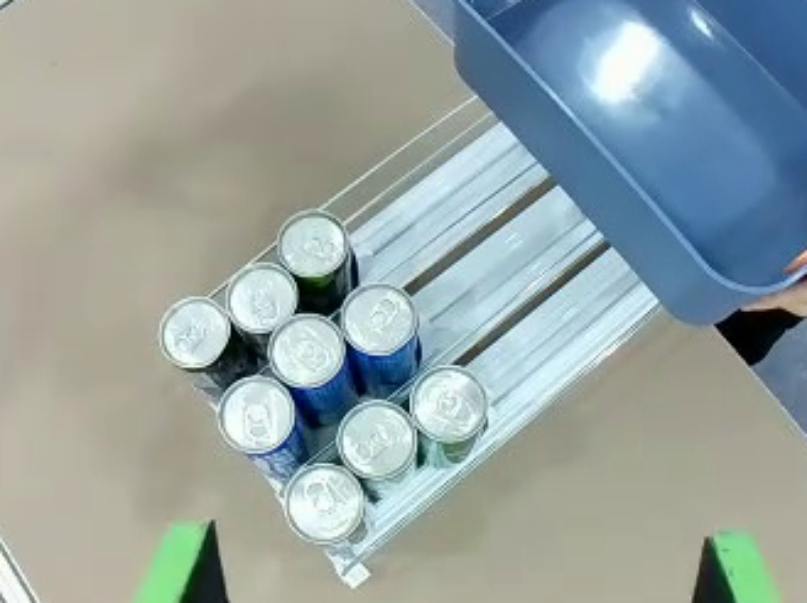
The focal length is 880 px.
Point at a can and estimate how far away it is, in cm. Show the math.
Location: (312, 395)
Opposite edges: (289, 388), (347, 347)
Apparent span = √((347 - 289)² + (388 - 347)²) = 71 px
Real span ≈ 4.7 cm
Depth = focal length · real span / apparent span = 880 · 4.7 / 71 = 58.3 cm
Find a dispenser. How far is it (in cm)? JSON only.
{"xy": [518, 246], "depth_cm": 75.3}
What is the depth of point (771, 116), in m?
0.57
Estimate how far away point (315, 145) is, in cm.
78.6
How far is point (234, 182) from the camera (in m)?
0.77
